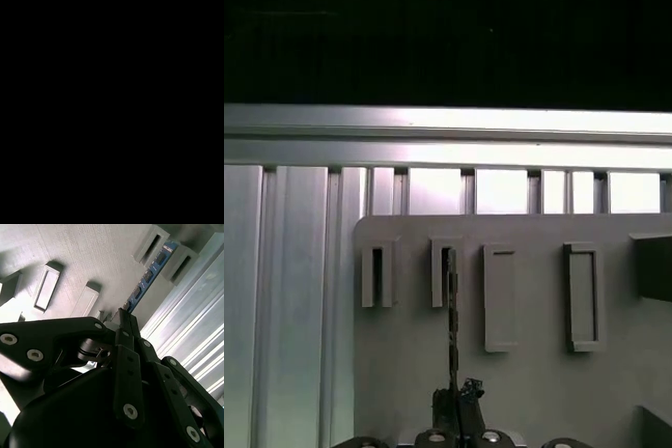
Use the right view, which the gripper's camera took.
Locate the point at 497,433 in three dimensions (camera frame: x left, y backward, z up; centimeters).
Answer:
(-1.4, -11.8, -6.1)

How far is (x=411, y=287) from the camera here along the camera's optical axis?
9.13 inches

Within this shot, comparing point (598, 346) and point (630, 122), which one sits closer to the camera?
point (598, 346)

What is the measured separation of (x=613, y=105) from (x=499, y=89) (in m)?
0.27

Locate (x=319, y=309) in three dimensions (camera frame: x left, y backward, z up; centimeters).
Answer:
(7.5, -23.3, -5.0)

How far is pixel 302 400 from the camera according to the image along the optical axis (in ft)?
0.76

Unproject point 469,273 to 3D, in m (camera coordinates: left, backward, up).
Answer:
(-0.012, -0.233, -0.028)

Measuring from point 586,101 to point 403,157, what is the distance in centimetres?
82.9

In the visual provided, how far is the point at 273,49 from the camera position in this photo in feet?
3.04

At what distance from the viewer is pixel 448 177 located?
0.797ft

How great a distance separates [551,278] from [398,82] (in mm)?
789

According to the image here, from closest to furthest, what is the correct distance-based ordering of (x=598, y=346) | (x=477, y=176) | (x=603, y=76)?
(x=598, y=346)
(x=477, y=176)
(x=603, y=76)

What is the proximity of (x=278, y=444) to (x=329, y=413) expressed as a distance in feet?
0.11

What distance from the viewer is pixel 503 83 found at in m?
0.94

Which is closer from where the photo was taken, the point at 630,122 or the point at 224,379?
the point at 224,379

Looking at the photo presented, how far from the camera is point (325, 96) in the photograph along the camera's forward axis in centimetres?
92.7

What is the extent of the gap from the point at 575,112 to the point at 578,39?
836 mm

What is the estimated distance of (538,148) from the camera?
24.7cm

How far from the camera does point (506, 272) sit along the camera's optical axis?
0.744 feet

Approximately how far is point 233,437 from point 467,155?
213 mm

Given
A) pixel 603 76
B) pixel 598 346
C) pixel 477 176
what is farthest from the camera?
pixel 603 76

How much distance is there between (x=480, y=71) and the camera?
93.9cm

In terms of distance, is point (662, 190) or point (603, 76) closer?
point (662, 190)
